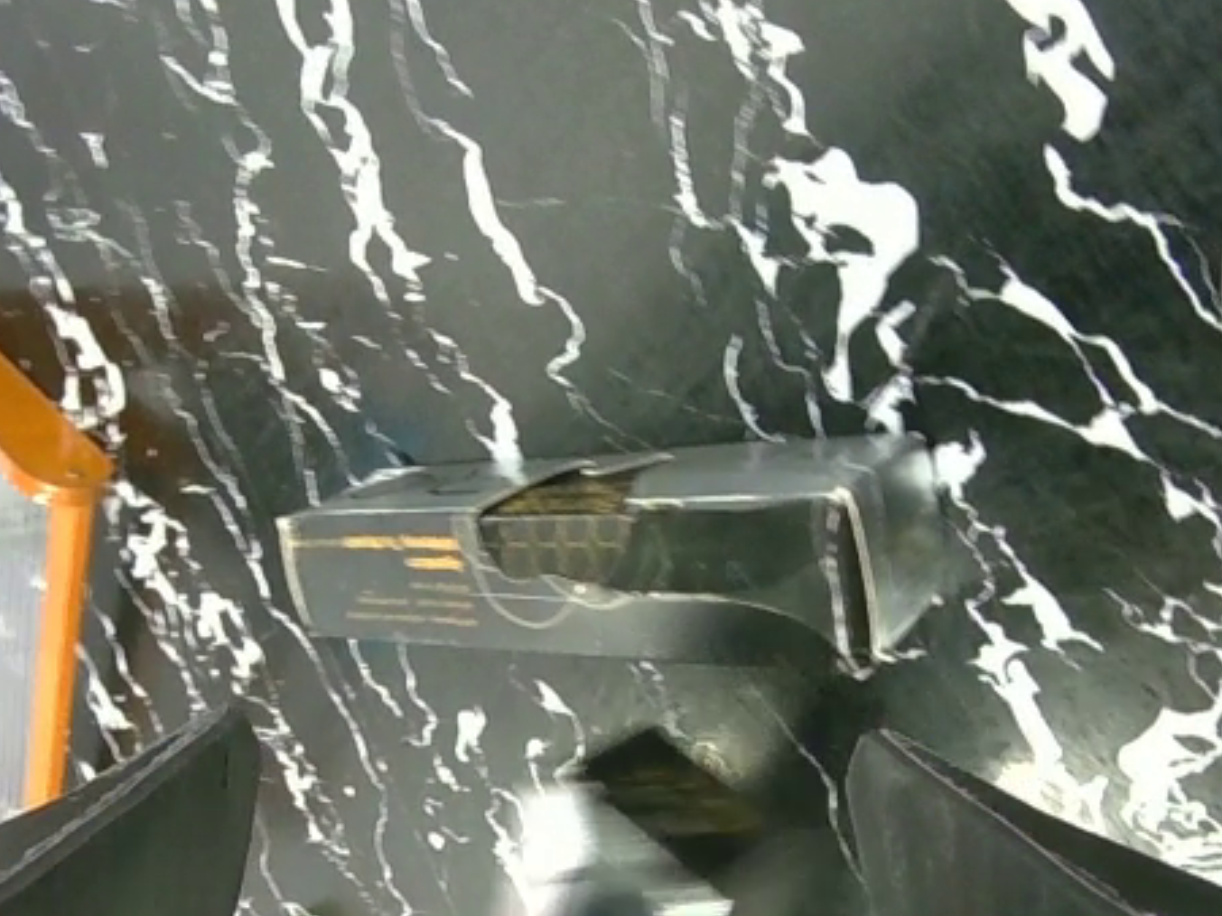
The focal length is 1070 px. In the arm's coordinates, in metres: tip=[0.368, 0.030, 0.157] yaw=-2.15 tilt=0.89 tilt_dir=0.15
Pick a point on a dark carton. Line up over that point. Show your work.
Dark carton: pixel (600, 573)
Going straight down, the gripper lands at: (838, 620)
Offset right in the image ≈ -0.062 m
Offset up in the image ≈ 0.003 m
Image right, in the arm's axes = (cos(yaw), sin(yaw)) = (cos(-2.15), sin(-2.15)) = (-0.547, -0.837)
Image up, in the arm's axes = (-sin(yaw), cos(yaw)) = (0.837, -0.547)
Move = offset right × image right + offset up × image up = -0.062 × (-0.547, -0.837) + 0.003 × (0.837, -0.547) = (0.036, 0.050) m
New position = tip + move = (0.368, 0.030) + (0.036, 0.050) = (0.404, 0.080) m
Distance to move = √(0.036² + 0.050²) = 0.062 m
Already lined up (within 0.02 m)? 0.062 ≥ 0.02, so no
